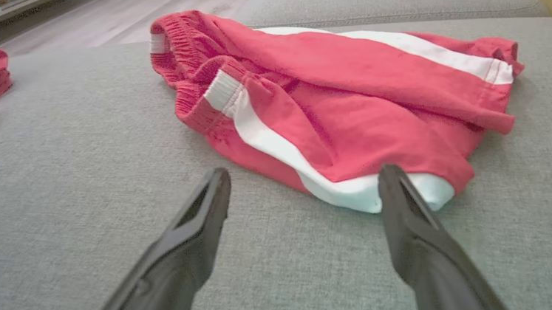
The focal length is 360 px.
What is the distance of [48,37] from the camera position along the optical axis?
2.147 m

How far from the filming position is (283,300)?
164 millimetres

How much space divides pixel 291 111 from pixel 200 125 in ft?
0.189

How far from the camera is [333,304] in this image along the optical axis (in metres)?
0.158

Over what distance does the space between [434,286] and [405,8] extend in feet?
1.934

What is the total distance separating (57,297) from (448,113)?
226 mm

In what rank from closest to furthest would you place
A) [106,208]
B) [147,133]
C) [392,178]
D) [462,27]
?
[392,178] → [106,208] → [147,133] → [462,27]

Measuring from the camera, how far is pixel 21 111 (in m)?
0.349

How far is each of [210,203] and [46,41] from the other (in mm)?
2429

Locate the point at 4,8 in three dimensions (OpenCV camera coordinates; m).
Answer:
(-1.585, -0.858, 2.165)

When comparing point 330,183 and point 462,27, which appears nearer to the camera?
point 330,183

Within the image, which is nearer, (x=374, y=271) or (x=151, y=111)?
(x=374, y=271)

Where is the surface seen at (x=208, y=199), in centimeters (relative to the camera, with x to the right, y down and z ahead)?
(-1.7, 1.1, 9.5)

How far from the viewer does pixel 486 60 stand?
0.222 m

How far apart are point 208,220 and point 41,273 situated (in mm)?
162

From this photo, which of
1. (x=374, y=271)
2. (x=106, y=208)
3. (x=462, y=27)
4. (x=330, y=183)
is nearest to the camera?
(x=374, y=271)

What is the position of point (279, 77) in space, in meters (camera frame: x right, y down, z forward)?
(0.003, -0.053, 0.252)

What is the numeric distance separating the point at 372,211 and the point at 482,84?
114 mm

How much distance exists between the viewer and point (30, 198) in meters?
0.246

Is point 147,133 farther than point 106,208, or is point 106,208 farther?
point 147,133

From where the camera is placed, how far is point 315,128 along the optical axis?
0.748 ft

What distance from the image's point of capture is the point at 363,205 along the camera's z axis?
0.585 ft

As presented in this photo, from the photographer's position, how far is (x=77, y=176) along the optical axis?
0.830 ft
